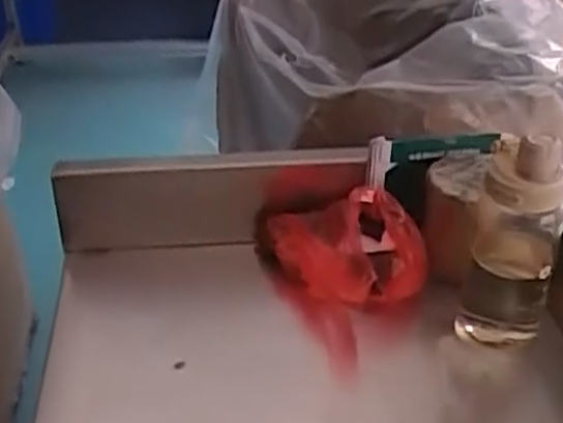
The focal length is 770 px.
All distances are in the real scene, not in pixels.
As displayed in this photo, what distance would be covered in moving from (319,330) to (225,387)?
0.119 metres

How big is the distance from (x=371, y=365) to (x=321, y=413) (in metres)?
0.071

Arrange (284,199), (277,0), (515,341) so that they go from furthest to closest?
1. (277,0)
2. (284,199)
3. (515,341)

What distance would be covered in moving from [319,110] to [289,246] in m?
0.215

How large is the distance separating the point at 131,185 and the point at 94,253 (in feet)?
0.376

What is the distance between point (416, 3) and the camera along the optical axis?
122.3 centimetres

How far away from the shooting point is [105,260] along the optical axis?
2.848 feet

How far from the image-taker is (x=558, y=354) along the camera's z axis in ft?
2.469

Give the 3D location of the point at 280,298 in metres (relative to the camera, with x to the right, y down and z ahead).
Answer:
(-0.001, 0.095, 0.849)

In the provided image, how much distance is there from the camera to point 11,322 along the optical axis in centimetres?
188.5

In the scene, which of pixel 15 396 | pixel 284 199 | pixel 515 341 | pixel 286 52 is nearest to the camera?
pixel 515 341

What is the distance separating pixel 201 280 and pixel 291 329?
0.114 m

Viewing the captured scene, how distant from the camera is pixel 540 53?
99.9 cm

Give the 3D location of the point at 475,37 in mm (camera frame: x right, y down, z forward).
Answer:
(261, -233, 1034)

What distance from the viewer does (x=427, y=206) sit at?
0.811 metres

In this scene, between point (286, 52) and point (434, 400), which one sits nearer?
point (434, 400)

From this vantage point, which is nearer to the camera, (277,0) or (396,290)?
(396,290)

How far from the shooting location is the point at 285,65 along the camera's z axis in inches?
47.10

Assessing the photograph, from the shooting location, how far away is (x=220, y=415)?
0.830 metres

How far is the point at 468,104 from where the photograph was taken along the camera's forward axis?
0.932 meters

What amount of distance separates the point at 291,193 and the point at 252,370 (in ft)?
0.648

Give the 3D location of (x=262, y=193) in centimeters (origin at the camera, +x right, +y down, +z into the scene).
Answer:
(-2.1, -2.0, 86.5)

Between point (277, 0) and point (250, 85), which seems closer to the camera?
point (250, 85)
